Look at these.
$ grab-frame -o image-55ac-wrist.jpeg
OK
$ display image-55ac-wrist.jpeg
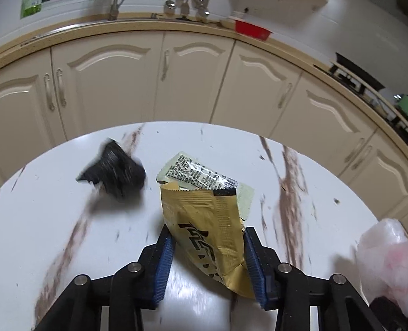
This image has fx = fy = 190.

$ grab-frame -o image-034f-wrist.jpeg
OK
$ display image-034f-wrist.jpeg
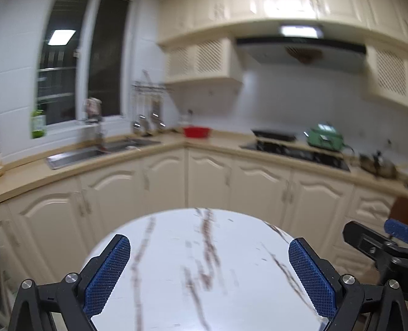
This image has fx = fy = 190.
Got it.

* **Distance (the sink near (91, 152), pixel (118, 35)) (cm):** 128.6
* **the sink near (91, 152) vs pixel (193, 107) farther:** pixel (193, 107)
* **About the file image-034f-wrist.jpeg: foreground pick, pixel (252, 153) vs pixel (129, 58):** pixel (252, 153)
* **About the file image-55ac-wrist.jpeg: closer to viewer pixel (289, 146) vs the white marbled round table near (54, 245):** white marbled round table near (54, 245)
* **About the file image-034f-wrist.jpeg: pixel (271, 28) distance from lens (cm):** 116.5
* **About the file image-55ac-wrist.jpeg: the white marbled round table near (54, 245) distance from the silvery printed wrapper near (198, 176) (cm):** 12.9
